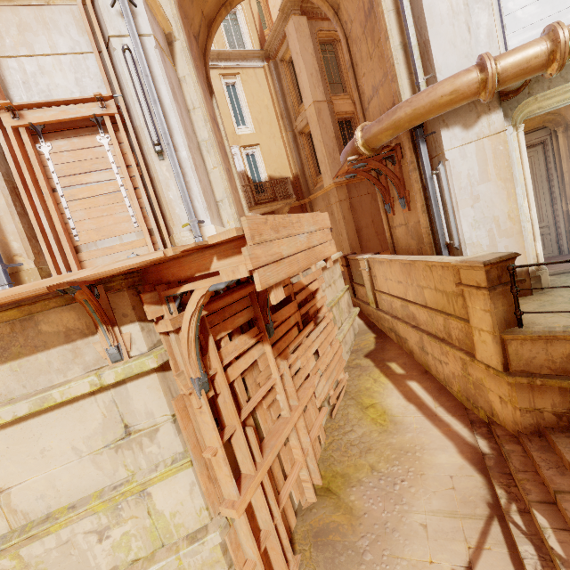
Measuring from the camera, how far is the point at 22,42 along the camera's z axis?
445cm

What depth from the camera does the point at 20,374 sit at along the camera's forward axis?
9.21ft

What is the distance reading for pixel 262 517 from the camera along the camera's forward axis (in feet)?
12.7

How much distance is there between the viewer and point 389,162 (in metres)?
7.48

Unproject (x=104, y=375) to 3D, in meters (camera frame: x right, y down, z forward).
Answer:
(-1.83, 0.92, 2.89)

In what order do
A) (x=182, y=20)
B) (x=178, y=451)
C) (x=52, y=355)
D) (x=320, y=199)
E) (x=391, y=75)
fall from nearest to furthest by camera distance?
(x=52, y=355) < (x=178, y=451) < (x=391, y=75) < (x=182, y=20) < (x=320, y=199)

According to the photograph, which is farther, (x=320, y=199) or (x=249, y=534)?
(x=320, y=199)

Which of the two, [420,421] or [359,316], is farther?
[359,316]

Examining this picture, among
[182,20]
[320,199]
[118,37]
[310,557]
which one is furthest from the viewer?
[320,199]

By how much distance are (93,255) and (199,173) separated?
235 cm

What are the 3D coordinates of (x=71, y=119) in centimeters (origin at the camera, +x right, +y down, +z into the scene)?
(-334, -259, 447)

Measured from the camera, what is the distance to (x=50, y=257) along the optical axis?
4.41m

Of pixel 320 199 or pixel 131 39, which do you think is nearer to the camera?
pixel 131 39

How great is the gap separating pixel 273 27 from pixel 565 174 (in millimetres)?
14602

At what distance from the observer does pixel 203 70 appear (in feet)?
26.1

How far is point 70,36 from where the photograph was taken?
15.2 ft

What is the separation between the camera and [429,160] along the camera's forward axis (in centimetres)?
608

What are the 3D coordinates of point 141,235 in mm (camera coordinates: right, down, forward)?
(-2561, -880, 5074)

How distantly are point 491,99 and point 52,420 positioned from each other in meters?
7.70

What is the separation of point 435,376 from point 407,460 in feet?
8.35

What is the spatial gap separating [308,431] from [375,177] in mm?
6684

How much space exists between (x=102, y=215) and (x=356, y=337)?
27.3ft

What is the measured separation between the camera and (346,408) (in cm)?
690
